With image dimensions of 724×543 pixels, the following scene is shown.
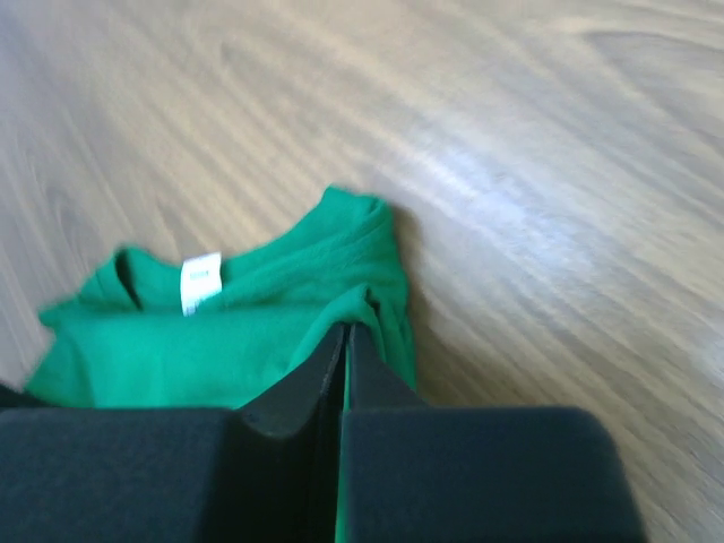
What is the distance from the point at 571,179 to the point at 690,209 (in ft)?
0.103

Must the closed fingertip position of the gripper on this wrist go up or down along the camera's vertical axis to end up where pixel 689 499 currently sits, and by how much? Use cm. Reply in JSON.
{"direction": "down", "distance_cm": 3.9}

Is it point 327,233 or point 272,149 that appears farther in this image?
point 272,149

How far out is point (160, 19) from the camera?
26.2 centimetres

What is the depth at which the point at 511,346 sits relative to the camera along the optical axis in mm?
142

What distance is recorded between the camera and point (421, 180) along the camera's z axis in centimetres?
16.2

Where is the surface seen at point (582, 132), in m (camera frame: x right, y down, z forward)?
(0.065, -0.042, 0.132)

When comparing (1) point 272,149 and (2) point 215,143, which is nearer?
(1) point 272,149

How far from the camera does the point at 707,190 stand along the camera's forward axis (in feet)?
0.377

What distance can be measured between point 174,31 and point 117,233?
0.127 metres

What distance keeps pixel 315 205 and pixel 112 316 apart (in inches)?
5.86

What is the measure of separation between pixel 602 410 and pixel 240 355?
141mm

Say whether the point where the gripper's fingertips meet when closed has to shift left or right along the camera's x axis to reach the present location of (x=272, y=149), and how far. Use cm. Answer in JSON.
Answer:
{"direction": "left", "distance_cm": 3.7}

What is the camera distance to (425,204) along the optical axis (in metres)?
0.161

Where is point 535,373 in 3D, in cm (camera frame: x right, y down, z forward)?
(5.3, 3.1, 13.8)

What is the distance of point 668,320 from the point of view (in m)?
0.119

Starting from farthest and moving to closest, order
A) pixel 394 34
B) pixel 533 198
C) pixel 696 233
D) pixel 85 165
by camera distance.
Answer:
pixel 85 165 > pixel 394 34 > pixel 533 198 > pixel 696 233

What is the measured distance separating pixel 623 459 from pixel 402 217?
0.103m

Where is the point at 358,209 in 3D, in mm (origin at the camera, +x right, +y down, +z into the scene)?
(-2, -25, 169)

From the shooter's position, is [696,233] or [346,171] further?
[346,171]

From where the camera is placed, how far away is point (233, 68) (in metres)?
0.223

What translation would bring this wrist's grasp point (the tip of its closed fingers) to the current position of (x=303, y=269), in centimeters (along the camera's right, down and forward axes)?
(-1.9, -2.1, 3.3)

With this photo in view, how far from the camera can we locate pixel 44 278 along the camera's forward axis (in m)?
0.342

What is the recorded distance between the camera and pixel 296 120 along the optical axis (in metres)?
0.197

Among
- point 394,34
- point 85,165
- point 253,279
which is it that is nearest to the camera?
point 394,34

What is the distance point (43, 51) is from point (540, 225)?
414mm

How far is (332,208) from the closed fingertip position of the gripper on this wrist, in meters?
0.054
